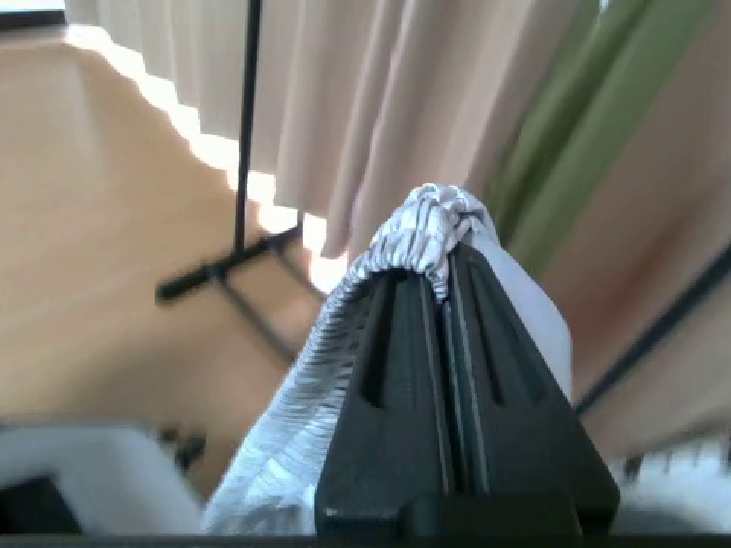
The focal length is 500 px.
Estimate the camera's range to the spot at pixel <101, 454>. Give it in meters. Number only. 0.585
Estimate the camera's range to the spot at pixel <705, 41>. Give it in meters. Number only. 0.505
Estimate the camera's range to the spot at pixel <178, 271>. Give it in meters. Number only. 1.087
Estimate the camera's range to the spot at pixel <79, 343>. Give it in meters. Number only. 0.952
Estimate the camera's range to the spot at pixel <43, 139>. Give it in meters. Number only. 1.306
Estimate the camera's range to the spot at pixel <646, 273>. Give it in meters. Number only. 0.680
